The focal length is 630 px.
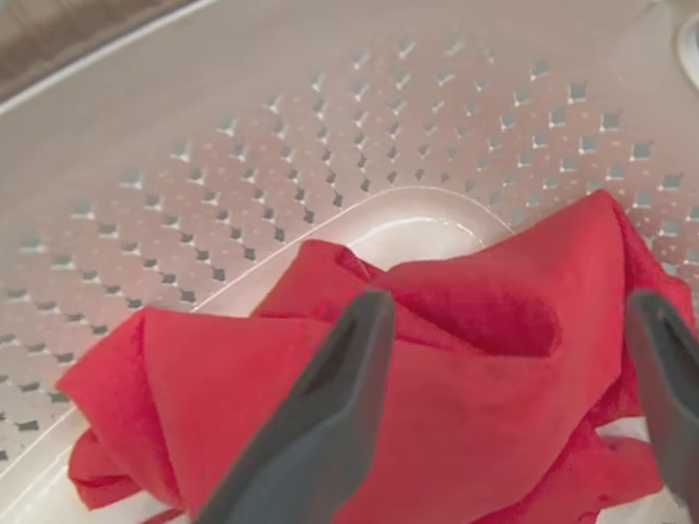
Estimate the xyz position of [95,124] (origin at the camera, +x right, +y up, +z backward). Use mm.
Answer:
(-51, 29, -149)

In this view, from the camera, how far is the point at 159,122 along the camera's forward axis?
0.16m

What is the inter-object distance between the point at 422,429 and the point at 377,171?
0.335ft

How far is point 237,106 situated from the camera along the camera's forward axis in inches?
6.69

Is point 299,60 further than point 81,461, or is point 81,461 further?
point 81,461

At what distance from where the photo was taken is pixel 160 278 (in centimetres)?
21.7

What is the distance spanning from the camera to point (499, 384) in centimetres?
15.6

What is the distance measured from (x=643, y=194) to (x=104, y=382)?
0.563 ft

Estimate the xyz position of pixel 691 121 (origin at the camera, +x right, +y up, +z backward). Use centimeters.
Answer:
(8.6, 3.7, -14.4)

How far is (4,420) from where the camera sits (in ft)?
0.72

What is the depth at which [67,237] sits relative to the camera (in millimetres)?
173

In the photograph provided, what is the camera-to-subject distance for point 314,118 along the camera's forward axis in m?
0.19

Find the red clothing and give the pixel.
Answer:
(472, 400)

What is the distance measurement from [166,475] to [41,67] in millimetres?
125

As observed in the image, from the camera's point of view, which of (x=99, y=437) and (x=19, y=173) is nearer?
(x=19, y=173)

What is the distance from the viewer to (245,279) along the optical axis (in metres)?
0.25

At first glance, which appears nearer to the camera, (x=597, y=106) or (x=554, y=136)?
(x=597, y=106)

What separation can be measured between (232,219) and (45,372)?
0.07 m
